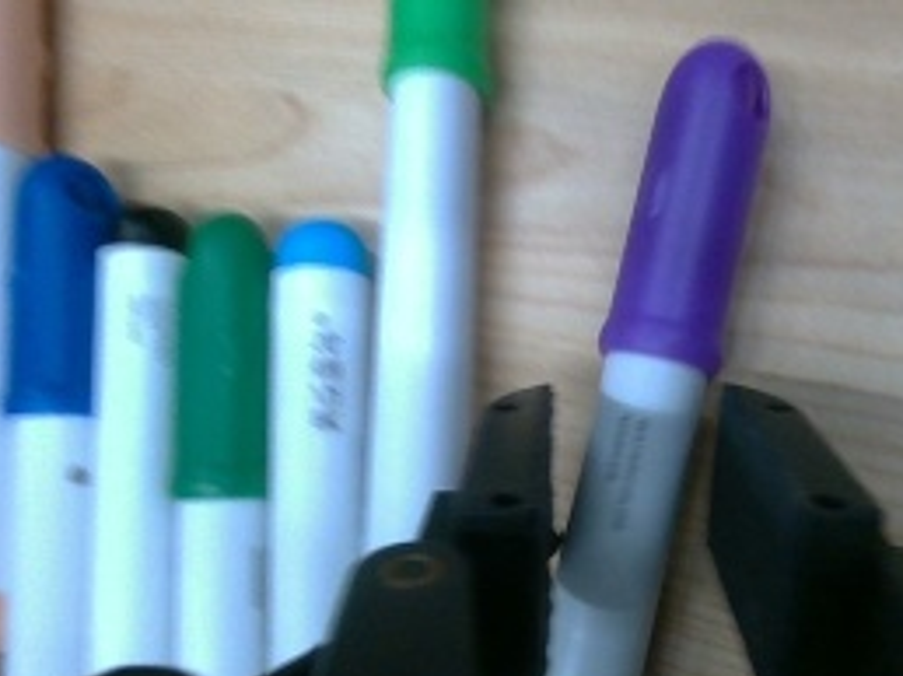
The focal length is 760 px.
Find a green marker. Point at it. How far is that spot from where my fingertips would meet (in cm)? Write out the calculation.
Where the fingertips would meet: at (618, 464), depth ≈ 11.2 cm
Green marker: at (229, 271), depth ≈ 12.1 cm
Forward = object depth − fingertip depth = 12.1 − 11.2 = 0.9 cm
Right of the fingertips ≈ -6.1 cm
Down from the fingertips ≈ -3.0 cm
Total distance = √(forward² + right² + down²) = √(0.9² + (-6.1)² + (-3.0)²) = 6.9 cm
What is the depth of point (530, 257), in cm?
12.4
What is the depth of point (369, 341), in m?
0.12
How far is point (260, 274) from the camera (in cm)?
12.2
